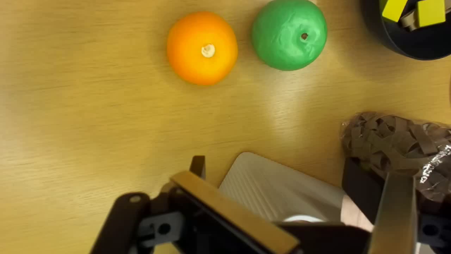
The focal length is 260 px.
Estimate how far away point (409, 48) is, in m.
0.347
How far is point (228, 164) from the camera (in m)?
0.386
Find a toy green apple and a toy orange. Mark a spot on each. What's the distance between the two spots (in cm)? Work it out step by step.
Toy green apple: pixel (289, 26), depth ≈ 25.7 cm
Toy orange: pixel (202, 47), depth ≈ 26.0 cm
Offset across the image ≈ 8.8 cm
Depth offset = 26.0 - 25.7 = 0.3 cm
Distance = √(offset across the image² + depth offset²) = √(8.8² + 0.3²) = 8.8 cm
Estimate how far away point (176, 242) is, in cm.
11.3
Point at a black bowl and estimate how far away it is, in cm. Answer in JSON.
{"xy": [423, 44], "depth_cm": 35.2}
